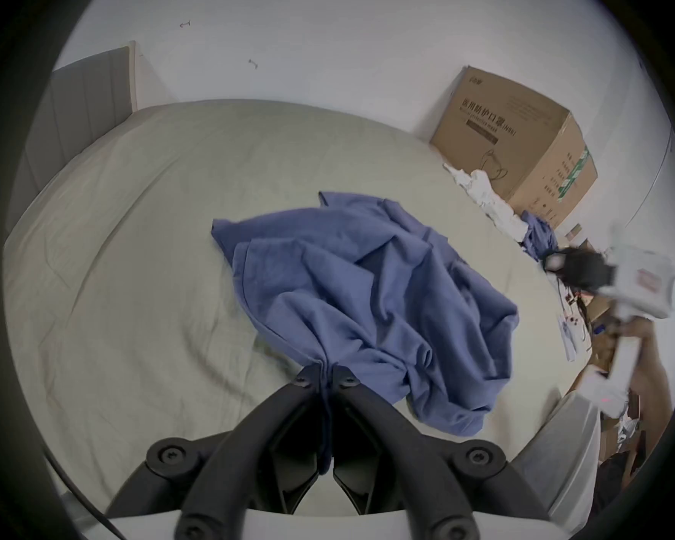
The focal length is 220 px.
Compute the depth of pixel (258, 121) in camera coordinates. Answer in a sentence.
I'd say 49.7 cm.
what depth is pixel (332, 172) at
Tell me briefly.
Somewhere near 39.7 cm.
Give the depth of the blue shirt located at (377, 297) relative to the camera. Answer in a sentence.
The depth is 21.8 cm.
Which one's further back, pixel (418, 248) or pixel (237, 204)? Answer in a sentence.
Pixel (237, 204) is the farther one.
How much is the distance from pixel (180, 327) to the blue shirt located at (377, 297)? Answer in a sentence.
I get 19.9 cm.
